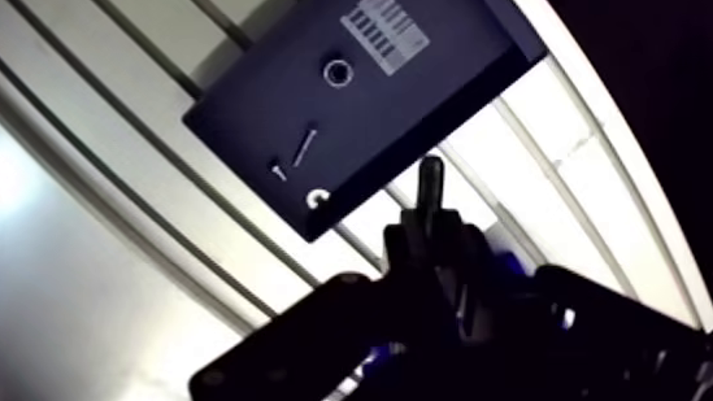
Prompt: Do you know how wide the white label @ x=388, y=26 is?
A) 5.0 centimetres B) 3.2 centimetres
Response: A

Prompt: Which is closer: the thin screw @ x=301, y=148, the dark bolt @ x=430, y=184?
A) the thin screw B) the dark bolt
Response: B

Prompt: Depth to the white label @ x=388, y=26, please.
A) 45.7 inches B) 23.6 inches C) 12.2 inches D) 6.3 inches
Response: C

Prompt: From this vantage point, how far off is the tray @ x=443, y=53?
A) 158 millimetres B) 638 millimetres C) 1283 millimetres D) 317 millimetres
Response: D

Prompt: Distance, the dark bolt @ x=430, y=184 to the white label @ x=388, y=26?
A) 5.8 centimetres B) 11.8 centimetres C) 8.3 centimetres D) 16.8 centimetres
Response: D

